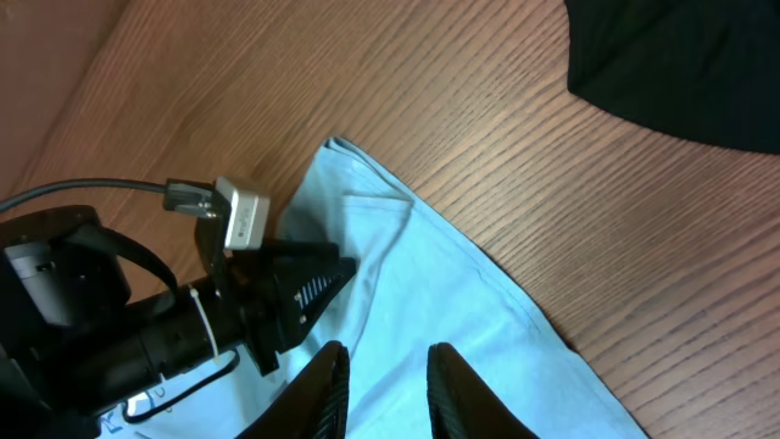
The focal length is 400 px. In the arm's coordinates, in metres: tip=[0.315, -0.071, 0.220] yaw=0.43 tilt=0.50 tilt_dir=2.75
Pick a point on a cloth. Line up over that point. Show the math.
Cloth: pixel (429, 294)
Going straight down, the gripper lands at: (490, 243)
Offset right in the image ≈ -0.048 m
Offset up in the image ≈ -0.044 m
Image right, in the arm's axes = (cos(yaw), sin(yaw)) = (cos(0.43), sin(0.43)) = (0.909, 0.417)
Image up, in the arm's axes = (-sin(yaw), cos(yaw)) = (-0.417, 0.909)
Move = offset right × image right + offset up × image up = -0.048 × (0.909, 0.417) + (-0.044) × (-0.417, 0.909) = (-0.025, -0.060) m
Goal = tip + move = (0.315, -0.071) + (-0.025, -0.060) = (0.290, -0.131) m
Length of the move = √((-0.025)² + (-0.060)²) = 0.065 m
Lined up to begin with (within 0.02 m)? 0.065 ≥ 0.02, so no
